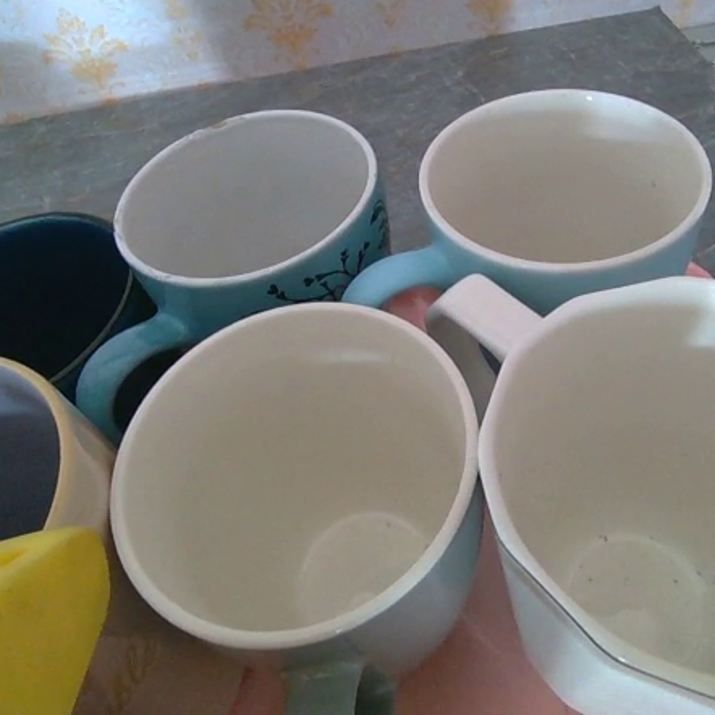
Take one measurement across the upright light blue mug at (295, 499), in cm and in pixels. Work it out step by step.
Physical size ≈ 8.1 cm
Opposite edges: (290, 665), (303, 305)
Apparent size = √((303 − 290)² + (665 − 305)²) = 360 px
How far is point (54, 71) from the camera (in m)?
0.44
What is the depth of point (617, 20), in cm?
45.5
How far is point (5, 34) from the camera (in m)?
0.42
